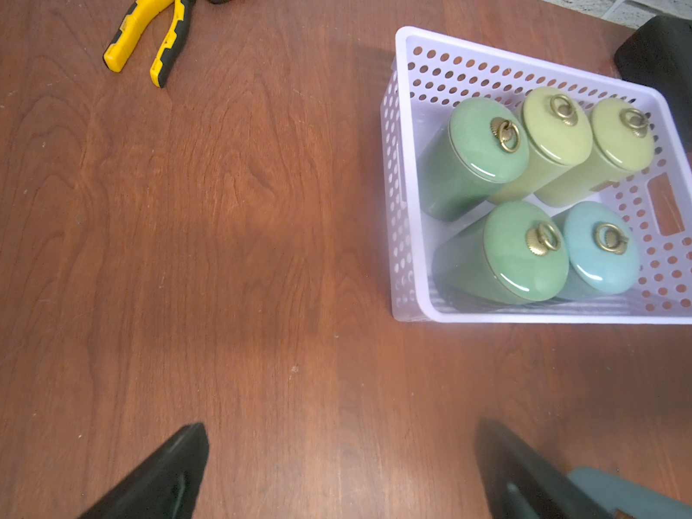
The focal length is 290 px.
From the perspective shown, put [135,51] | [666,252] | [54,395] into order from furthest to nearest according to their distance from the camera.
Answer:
[666,252]
[135,51]
[54,395]

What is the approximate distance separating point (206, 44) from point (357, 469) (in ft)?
1.370

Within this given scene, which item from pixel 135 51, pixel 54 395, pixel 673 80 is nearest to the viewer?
pixel 54 395

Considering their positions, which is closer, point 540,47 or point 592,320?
point 592,320

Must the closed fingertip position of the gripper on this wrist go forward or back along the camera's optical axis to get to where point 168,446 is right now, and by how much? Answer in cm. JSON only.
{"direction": "back", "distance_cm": 1.7}

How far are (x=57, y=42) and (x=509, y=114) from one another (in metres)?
0.423

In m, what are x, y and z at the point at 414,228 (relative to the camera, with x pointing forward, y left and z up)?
(0.219, -0.052, 0.022)

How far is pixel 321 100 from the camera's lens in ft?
1.079

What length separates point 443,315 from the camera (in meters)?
0.202

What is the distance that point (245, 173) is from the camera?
0.285 metres

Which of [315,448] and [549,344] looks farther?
[549,344]

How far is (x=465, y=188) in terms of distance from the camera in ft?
0.882

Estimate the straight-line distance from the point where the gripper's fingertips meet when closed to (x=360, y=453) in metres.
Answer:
0.183

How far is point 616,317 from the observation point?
237mm

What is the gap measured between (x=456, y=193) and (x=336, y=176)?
122 millimetres

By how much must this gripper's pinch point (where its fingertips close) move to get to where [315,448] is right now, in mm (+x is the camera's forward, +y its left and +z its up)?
(143, 25, -95)

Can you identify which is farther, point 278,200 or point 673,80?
point 673,80

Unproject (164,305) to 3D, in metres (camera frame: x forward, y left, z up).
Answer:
(0.239, 0.150, -0.035)

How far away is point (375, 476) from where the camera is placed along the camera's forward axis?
0.243 metres

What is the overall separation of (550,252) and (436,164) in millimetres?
119

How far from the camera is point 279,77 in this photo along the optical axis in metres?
0.324

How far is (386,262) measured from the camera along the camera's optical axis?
296mm

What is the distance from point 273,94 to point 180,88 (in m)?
0.091

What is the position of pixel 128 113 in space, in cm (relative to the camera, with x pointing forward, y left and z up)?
(27.4, 20.4, 12.8)

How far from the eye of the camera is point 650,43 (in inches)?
17.40

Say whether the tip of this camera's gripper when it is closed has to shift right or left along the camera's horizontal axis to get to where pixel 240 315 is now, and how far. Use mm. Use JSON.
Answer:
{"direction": "left", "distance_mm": 91}

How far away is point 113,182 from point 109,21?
0.168 m
